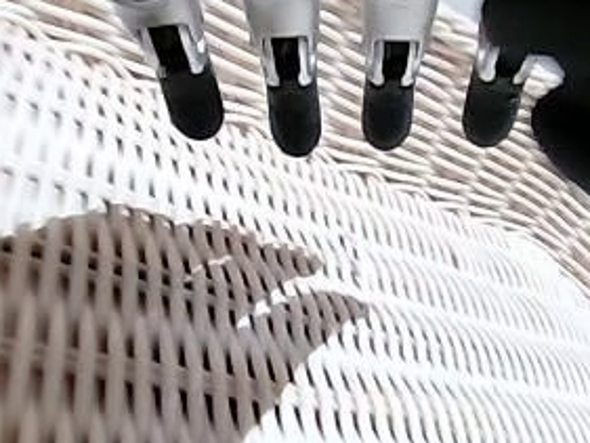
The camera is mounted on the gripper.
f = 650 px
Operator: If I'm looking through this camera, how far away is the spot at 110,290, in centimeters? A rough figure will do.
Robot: approx. 15 centimeters
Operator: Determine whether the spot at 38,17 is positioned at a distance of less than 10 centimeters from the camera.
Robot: nope
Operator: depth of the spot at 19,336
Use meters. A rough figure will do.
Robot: approx. 0.12 meters
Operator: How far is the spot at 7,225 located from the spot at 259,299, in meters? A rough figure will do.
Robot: approx. 0.06 meters
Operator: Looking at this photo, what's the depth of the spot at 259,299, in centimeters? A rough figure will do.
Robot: approx. 17 centimeters
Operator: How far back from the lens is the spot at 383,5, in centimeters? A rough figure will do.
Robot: approx. 13 centimeters
